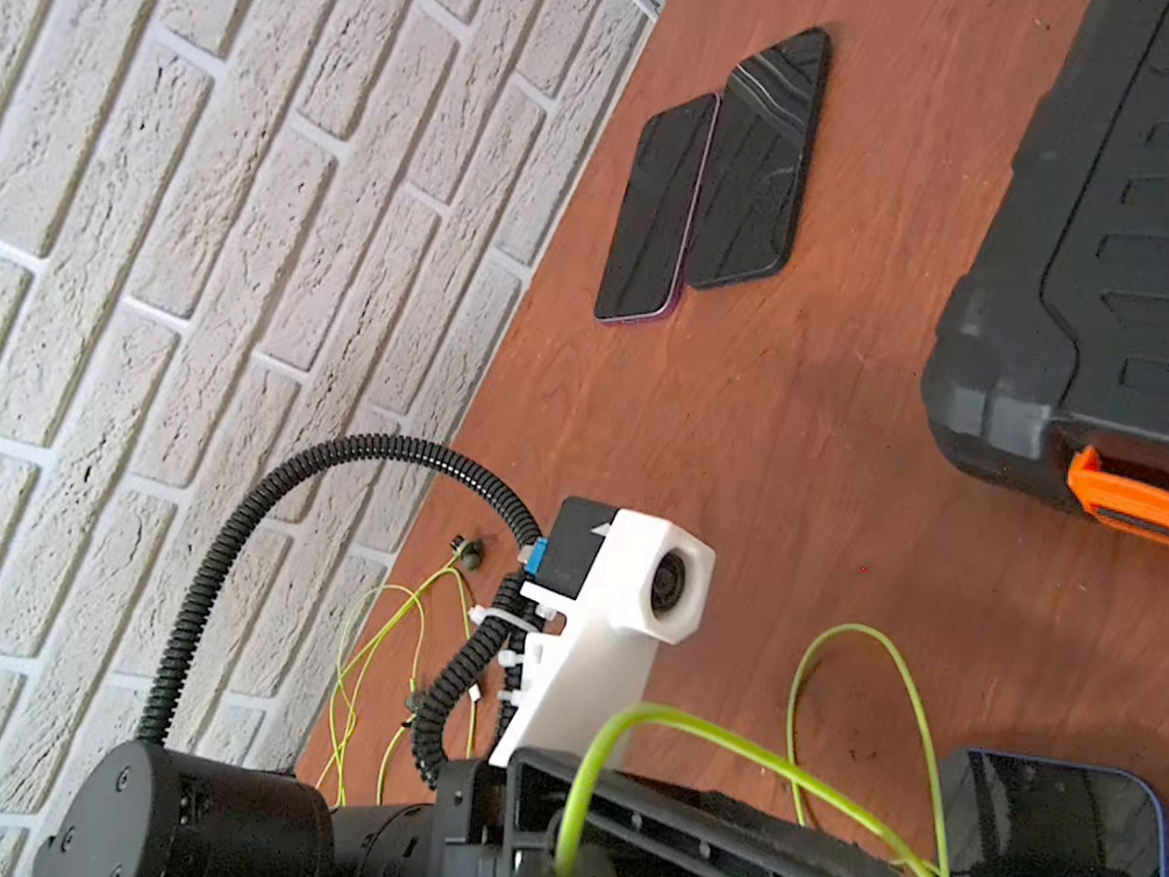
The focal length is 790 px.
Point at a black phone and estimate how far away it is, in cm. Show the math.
Position in the image: (772, 97)
Opposite edges: (732, 282), (779, 43)
Size in the image = sqrt((779 - 732)**2 + (282 - 43)**2) = 244 px
Actual size ~ 14.9 cm
Distance = focal length * actual size / size in the image = 790 * 14.9 / 244 = 48.2 cm
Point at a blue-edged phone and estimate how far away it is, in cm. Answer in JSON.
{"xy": [1060, 857], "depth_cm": 24.3}
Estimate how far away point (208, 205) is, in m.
0.552
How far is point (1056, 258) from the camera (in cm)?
23.8
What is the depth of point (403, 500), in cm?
68.4
